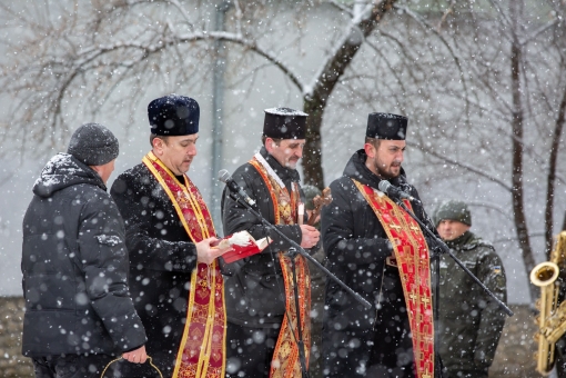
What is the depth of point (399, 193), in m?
10.76
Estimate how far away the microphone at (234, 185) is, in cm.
951.1
